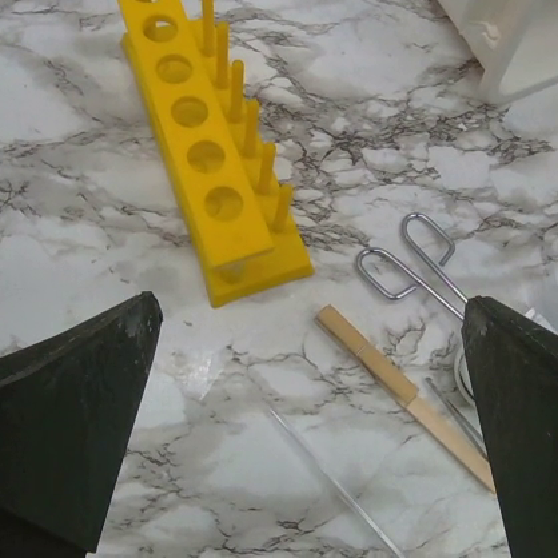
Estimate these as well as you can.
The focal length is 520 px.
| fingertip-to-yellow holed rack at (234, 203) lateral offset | Left 5 centimetres |
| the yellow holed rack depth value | 31 centimetres |
